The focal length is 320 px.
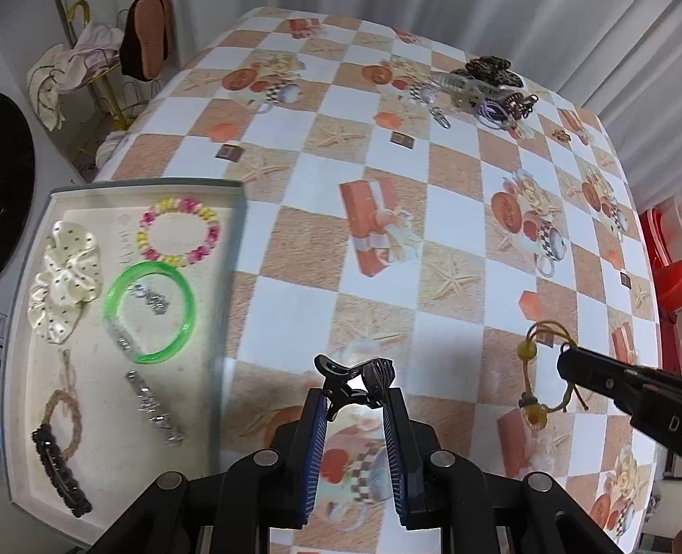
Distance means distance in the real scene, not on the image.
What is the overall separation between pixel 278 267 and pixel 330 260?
0.138 feet

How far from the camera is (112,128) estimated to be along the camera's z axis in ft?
3.002

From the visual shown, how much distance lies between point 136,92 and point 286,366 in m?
1.153

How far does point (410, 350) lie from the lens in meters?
0.238

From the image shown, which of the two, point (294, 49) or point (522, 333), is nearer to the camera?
point (522, 333)

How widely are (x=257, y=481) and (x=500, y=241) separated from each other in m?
0.302

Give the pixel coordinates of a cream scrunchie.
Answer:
(65,281)

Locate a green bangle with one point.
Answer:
[150, 312]

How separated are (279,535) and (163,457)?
0.335 ft

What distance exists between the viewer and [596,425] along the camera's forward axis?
23.2 cm

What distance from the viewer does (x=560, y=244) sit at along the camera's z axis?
12.04 inches

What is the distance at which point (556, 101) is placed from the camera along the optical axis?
45.0 centimetres

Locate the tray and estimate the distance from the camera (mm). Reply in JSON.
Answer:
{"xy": [228, 273], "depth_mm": 236}

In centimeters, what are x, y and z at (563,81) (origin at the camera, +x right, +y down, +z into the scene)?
(55.4, -53.2, 55.9)

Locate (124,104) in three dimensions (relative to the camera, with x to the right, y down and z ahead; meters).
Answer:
(-0.765, -0.640, 0.821)

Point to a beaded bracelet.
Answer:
(179, 231)

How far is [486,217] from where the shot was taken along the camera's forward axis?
0.982ft

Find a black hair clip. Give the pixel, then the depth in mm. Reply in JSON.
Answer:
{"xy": [355, 376], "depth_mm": 126}

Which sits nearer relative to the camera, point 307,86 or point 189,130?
point 189,130

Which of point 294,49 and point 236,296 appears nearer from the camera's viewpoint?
point 236,296

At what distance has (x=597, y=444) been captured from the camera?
224 mm

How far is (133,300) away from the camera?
0.702 ft
